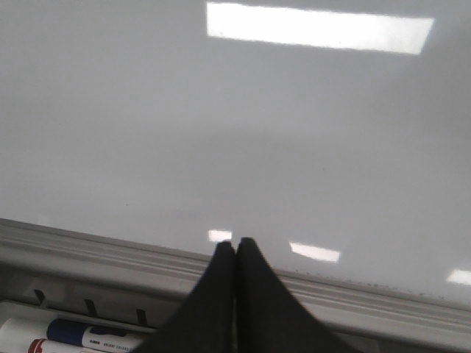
Could you work out how far sideways the hand needs to shift to line up with the rail at pixel x=96, y=246?
1) left by 3.7 in
2) right by 3.7 in
Answer: 1
What's the distance from my viewpoint to the rail at pixel x=96, y=246?
1) 2.7 in
2) 9.7 in
3) 18.2 in
4) 5.1 in
Answer: 2
